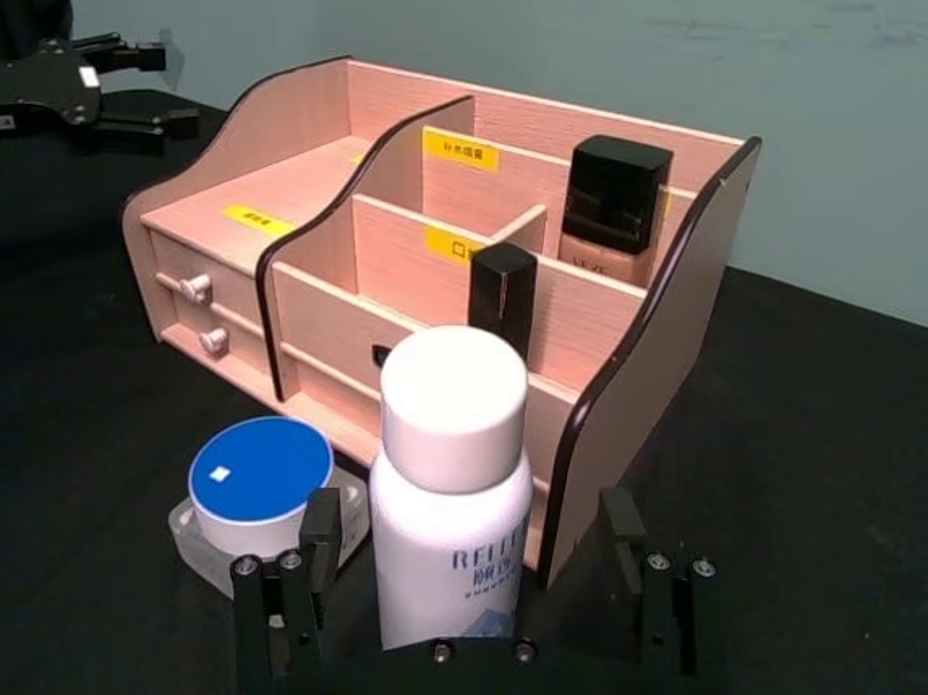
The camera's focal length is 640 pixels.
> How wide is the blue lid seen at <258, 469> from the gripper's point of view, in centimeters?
5.2cm
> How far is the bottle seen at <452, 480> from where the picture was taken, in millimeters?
148mm
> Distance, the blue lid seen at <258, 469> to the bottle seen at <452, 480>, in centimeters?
11.9cm
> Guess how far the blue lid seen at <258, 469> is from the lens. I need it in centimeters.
24.0cm
